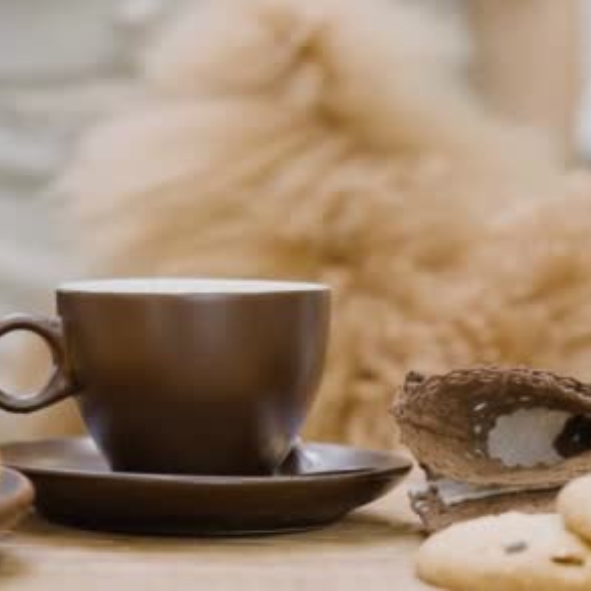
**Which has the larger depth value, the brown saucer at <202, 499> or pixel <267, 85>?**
pixel <267, 85>

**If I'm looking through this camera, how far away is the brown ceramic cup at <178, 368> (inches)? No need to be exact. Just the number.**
33

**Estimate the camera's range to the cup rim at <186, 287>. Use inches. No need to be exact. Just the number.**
35

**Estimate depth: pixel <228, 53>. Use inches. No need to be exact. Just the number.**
48

